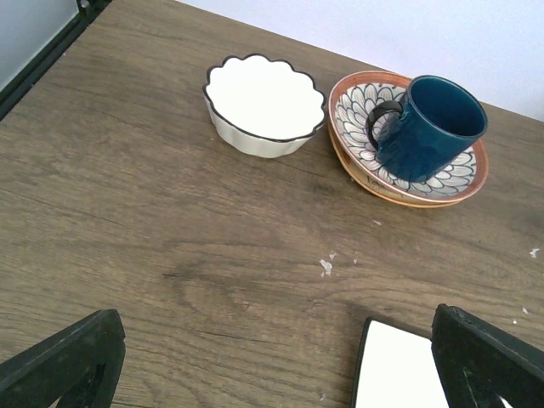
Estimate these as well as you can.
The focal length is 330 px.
**As seen from the wrist camera, should the dark blue mug be pushed left or right so that it lines up with the gripper?
A: right
B: left**
B

**With the small white scalloped bowl seen at column 265, row 105 as the goal, is the required motion of the dark blue mug to the left or to the right in the image?
A: right
B: left**
B

**Quick check: if the gripper pushes 50 cm straight ahead, do the fingertips go beyond the dark blue mug?
A: No
B: Yes**
B

**Gripper should back off from the small white scalloped bowl seen at column 265, row 105. Down or up in the image?
A: up
B: down**
B

